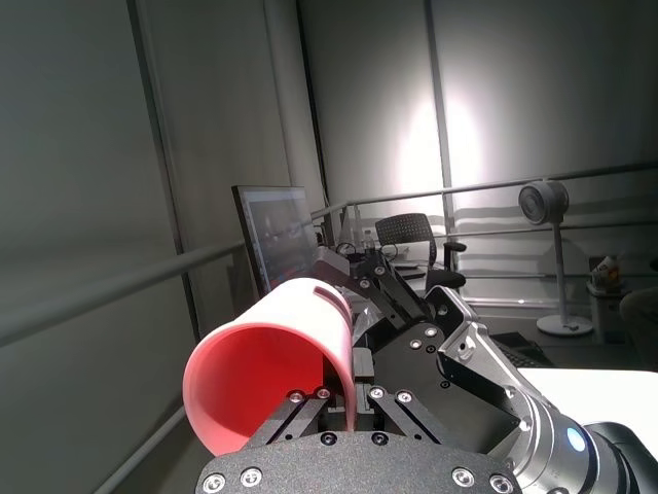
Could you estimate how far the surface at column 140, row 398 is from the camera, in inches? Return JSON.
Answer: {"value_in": 44.3}
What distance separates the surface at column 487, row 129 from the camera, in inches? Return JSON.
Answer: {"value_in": 114.1}
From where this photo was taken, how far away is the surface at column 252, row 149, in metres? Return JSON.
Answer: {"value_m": 2.119}
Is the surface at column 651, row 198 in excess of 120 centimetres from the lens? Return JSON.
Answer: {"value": true}
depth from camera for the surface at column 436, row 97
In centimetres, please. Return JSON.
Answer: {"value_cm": 297.2}
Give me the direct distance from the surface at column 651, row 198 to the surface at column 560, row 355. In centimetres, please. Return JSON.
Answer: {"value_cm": 126.4}
